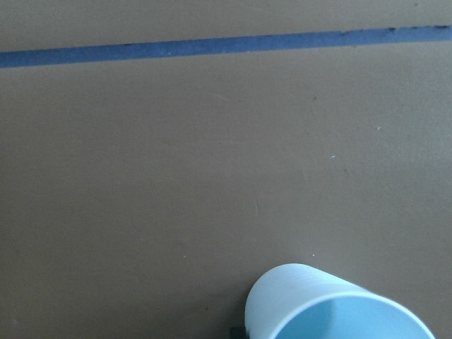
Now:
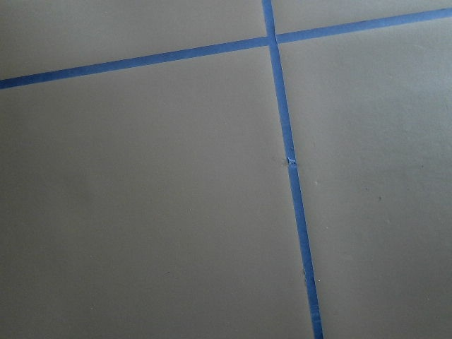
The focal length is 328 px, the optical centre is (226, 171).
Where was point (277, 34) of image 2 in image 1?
out of view
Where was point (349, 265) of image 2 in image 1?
out of view
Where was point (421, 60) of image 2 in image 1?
[221, 121]
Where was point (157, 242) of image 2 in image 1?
out of view
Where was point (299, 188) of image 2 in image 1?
out of view
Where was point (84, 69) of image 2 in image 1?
out of view
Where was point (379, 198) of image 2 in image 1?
out of view
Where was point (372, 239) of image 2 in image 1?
out of view
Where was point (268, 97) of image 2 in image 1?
out of view
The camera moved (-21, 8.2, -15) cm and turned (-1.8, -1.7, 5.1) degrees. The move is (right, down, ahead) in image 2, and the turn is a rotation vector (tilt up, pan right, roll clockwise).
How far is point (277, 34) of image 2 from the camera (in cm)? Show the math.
In image 1: out of view, so can't triangulate
Depth by eye ≈ 35.6 cm
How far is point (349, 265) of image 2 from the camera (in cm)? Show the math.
In image 1: out of view, so can't triangulate
Depth by eye ≈ 35.5 cm
